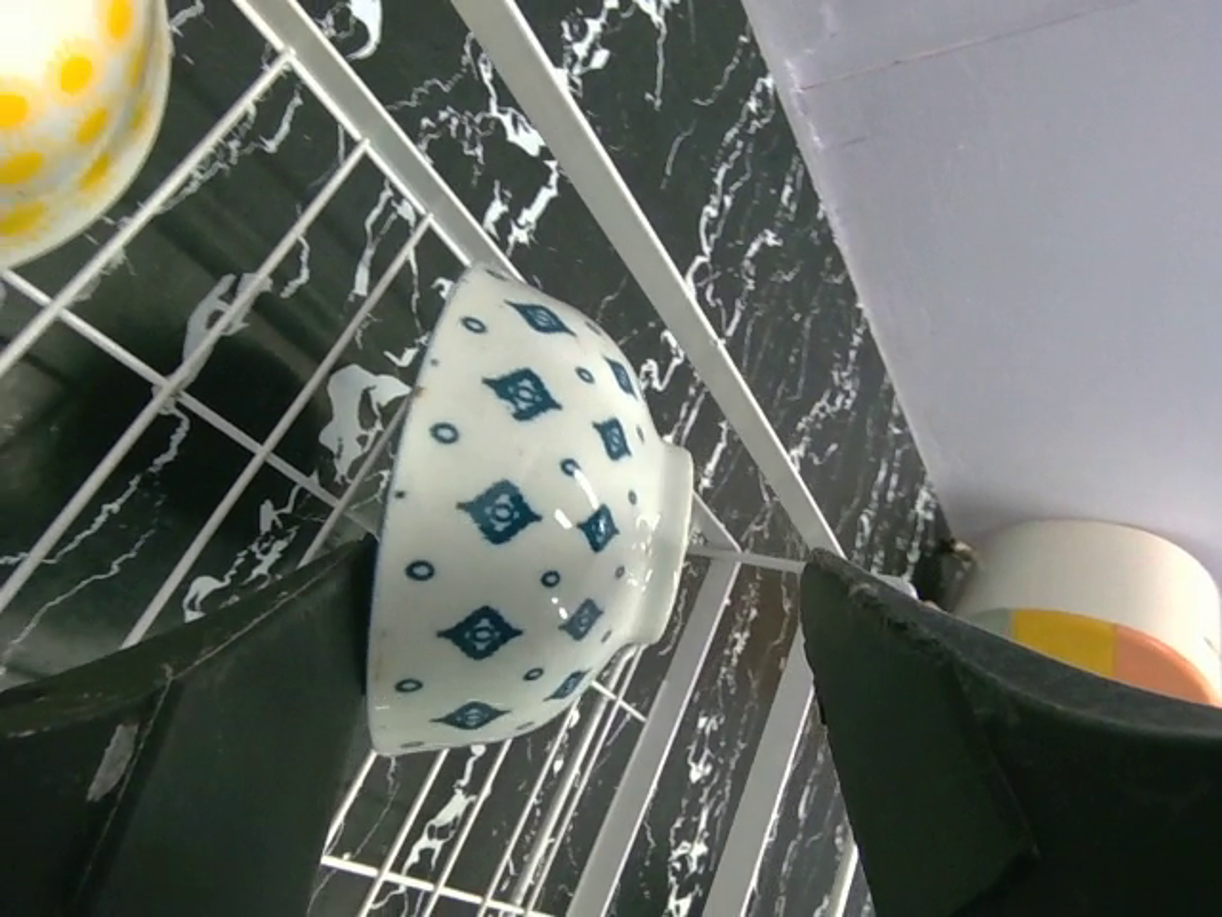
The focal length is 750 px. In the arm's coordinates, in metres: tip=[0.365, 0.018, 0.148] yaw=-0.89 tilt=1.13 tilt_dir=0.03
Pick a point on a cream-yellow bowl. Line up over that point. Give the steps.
Cream-yellow bowl: at (67, 106)
Where the gripper would land: (588, 558)
Error right in the image ≈ -0.072 m
Error up in the image ≈ 0.079 m
Image right, in the arm's axes = (cos(yaw), sin(yaw)) = (cos(-0.89), sin(-0.89)) = (0.629, -0.777)
Image up, in the arm's axes = (-sin(yaw), cos(yaw)) = (0.777, 0.629)
Move = error right × image right + error up × image up = -0.072 × (0.629, -0.777) + 0.079 × (0.777, 0.629) = (0.016, 0.106) m
New position = tip + move = (0.365, 0.018) + (0.016, 0.106) = (0.381, 0.124) m
Distance to move = √(0.016² + 0.106²) = 0.107 m
Lined up before moving (within 0.02 m)? 0.107 ≥ 0.02, so no
